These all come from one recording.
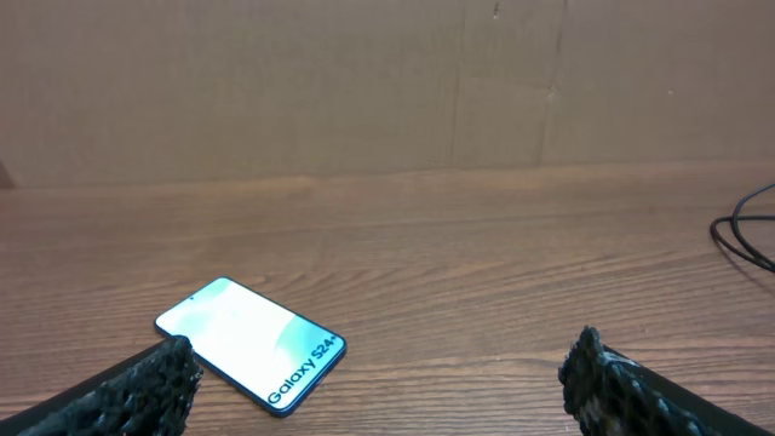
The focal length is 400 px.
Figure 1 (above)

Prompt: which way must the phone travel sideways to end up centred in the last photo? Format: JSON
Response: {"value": "right"}

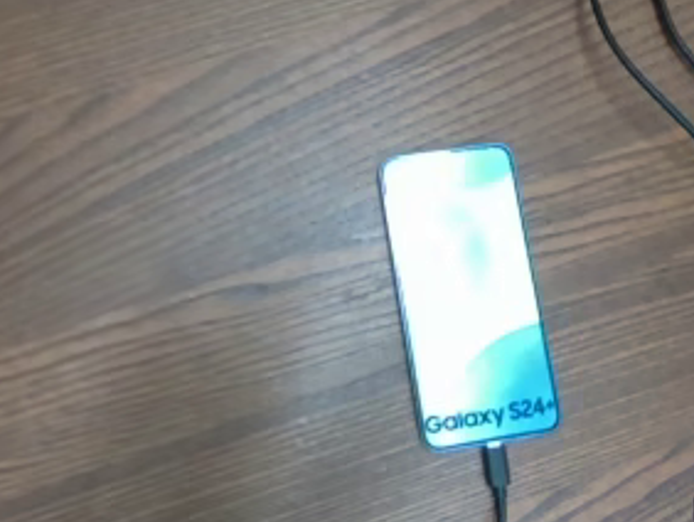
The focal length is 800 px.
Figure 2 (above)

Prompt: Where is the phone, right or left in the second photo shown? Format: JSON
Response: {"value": "right"}

